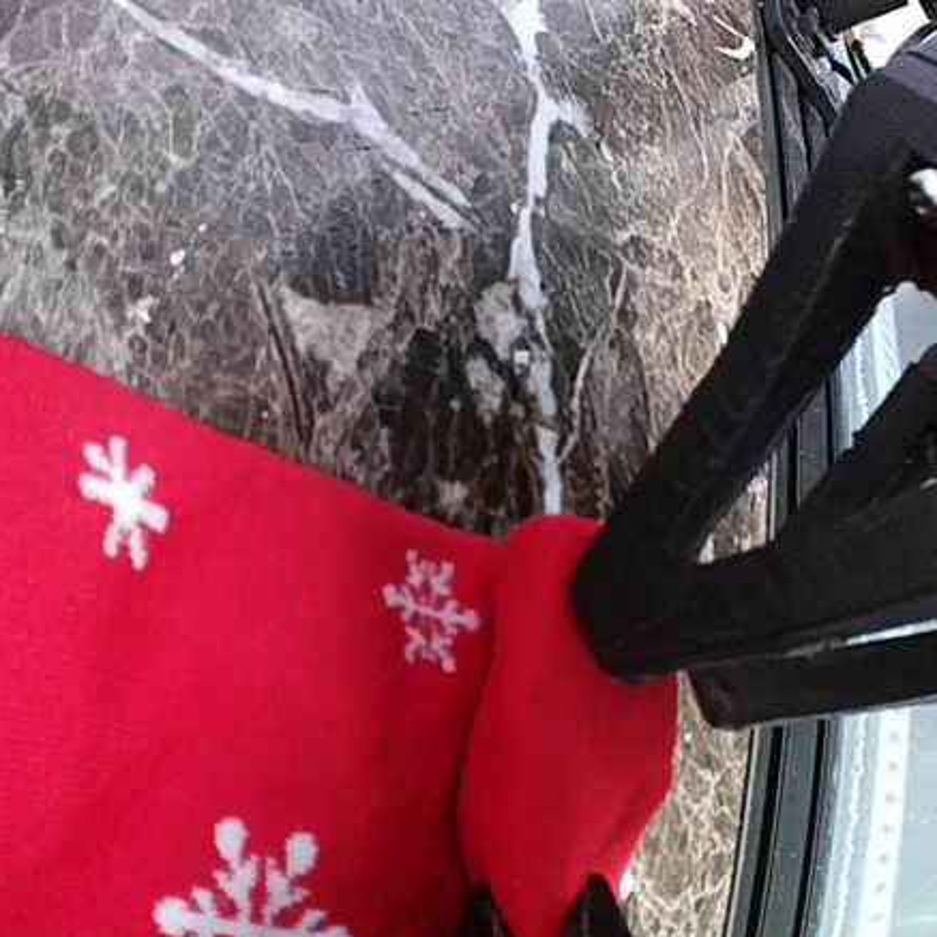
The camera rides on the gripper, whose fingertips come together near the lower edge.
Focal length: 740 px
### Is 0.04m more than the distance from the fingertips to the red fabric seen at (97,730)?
nope

